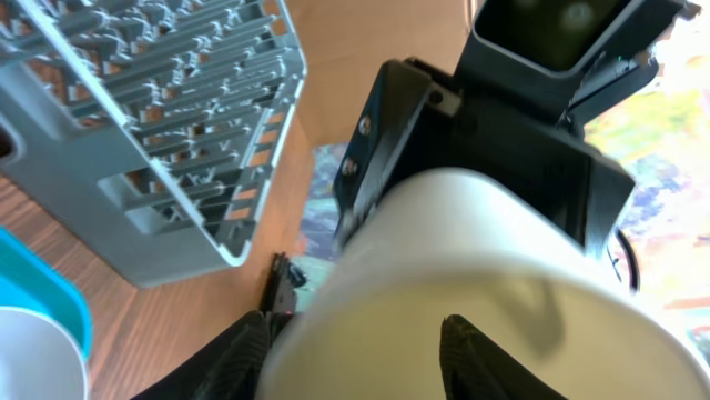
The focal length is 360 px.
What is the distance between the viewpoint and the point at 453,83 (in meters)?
0.162

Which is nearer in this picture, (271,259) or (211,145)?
(211,145)

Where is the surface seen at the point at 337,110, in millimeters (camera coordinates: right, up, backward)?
(-43, 212, -847)

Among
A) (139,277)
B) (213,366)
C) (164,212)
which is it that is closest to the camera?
(213,366)

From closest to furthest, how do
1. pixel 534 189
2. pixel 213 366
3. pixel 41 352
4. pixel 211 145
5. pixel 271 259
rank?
pixel 213 366 < pixel 534 189 < pixel 41 352 < pixel 211 145 < pixel 271 259

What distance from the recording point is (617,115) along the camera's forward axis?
926 mm

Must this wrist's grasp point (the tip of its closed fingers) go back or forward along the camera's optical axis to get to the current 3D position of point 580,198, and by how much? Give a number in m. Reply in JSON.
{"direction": "forward", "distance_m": 0.038}

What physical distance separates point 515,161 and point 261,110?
448 millimetres

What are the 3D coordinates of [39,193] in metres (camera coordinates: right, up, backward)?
(-0.232, 0.005, -0.261)

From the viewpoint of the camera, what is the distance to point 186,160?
0.432m

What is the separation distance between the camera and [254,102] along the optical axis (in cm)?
55.7

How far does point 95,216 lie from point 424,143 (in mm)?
260

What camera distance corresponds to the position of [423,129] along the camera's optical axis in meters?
0.167

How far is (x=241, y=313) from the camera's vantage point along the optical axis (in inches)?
19.70

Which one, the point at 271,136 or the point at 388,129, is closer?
the point at 388,129

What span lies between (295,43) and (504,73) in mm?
550

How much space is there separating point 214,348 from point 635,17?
0.513 ft

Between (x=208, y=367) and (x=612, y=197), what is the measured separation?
0.138m

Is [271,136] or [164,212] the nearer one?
[164,212]

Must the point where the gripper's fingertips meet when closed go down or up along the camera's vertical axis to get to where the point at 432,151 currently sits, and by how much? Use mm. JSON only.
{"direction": "up", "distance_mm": 56}

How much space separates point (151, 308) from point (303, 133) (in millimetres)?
611

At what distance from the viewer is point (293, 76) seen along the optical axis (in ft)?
1.978

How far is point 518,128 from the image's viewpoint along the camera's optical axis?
148 mm

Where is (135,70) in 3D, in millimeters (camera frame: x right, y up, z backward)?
(-212, 126, -344)

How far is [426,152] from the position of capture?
16.7 centimetres

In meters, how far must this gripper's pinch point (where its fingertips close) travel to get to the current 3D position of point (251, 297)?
0.477

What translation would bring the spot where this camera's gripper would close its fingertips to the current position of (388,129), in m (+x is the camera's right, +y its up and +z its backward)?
(0.012, 0.058, -0.028)
